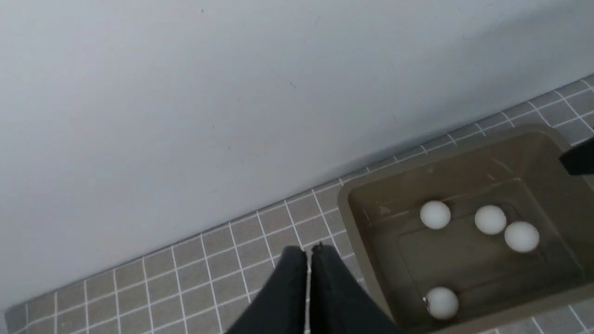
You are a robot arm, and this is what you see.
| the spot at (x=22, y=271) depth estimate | 60.0 centimeters |
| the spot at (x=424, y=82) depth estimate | 56.4 centimeters |
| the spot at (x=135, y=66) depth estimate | 38.9 centimeters |
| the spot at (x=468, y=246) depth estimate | 58.1 centimeters |
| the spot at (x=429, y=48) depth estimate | 51.3 centimeters |
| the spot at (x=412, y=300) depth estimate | 55.5 centimeters |
